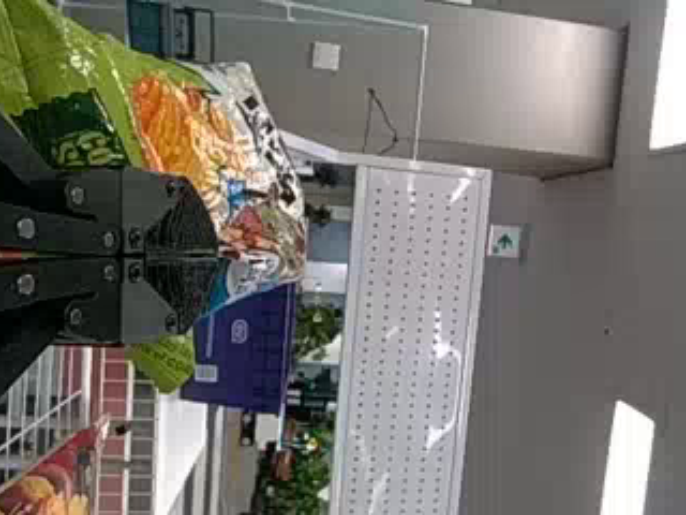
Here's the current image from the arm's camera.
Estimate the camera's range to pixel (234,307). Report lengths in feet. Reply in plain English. From the lens, pixel (234,307) is about 4.9 feet away.
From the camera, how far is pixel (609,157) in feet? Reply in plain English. Judging by eye, pixel (609,157) is 7.7 feet from the camera.
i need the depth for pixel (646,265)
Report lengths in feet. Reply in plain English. The distance from the camera to pixel (646,265) is 6.7 feet.
